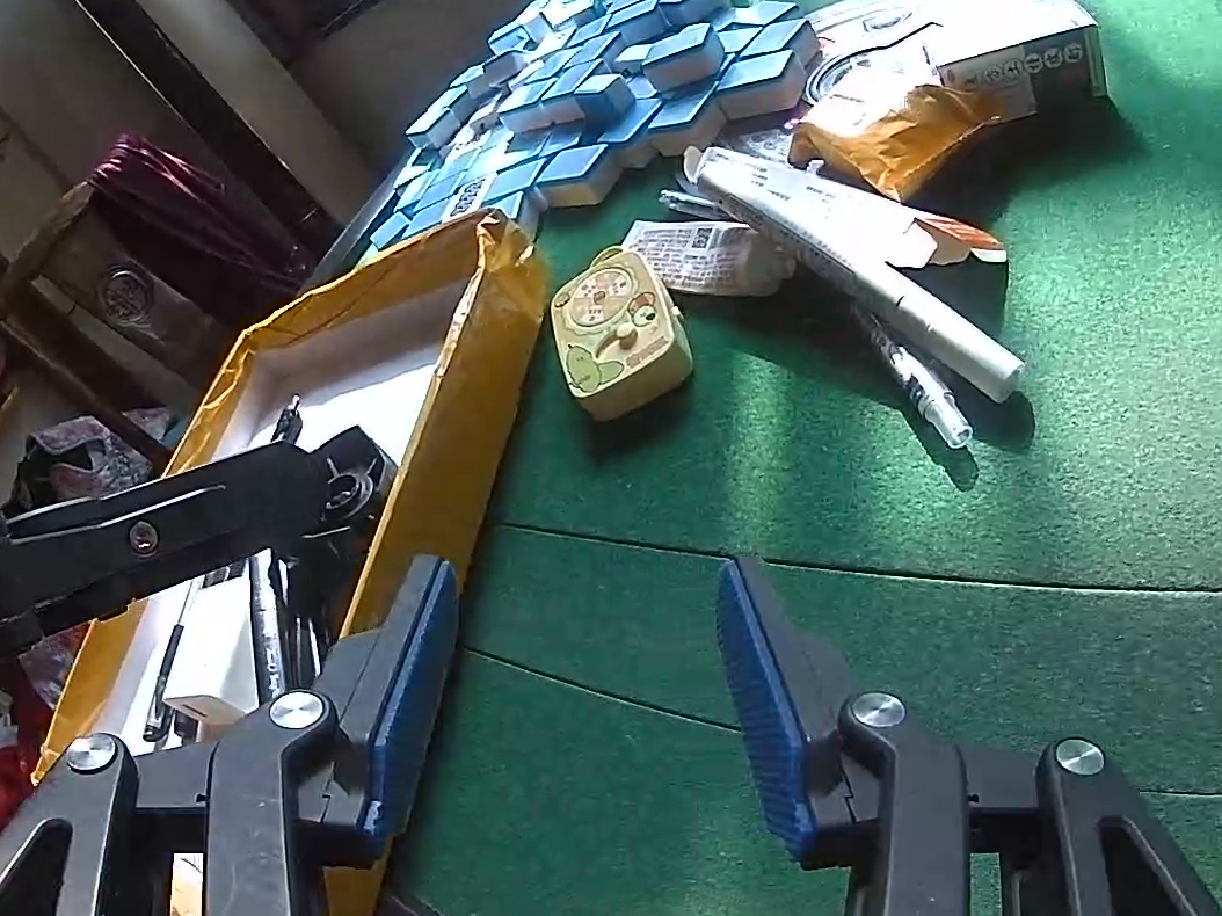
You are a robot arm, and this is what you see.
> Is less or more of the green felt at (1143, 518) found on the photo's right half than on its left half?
more
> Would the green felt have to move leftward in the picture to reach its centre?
yes
